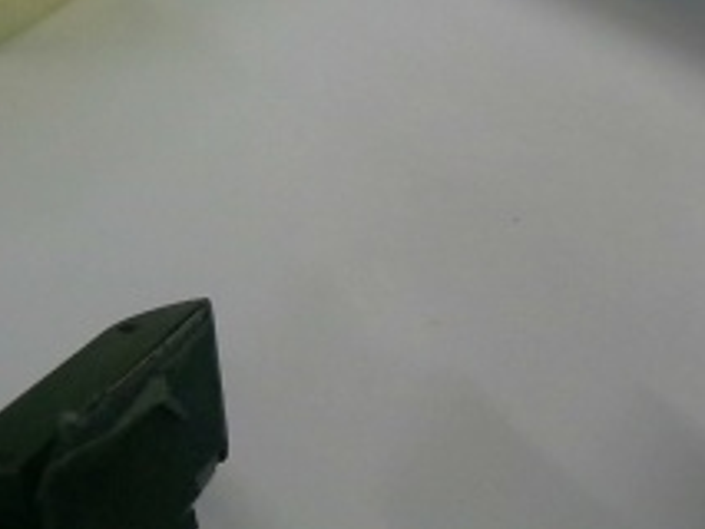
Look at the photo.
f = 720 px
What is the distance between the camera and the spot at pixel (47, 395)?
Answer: Roughly 7 cm.
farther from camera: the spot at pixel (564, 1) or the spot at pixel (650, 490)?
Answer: The spot at pixel (564, 1).
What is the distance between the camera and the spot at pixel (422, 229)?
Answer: Roughly 15 cm.
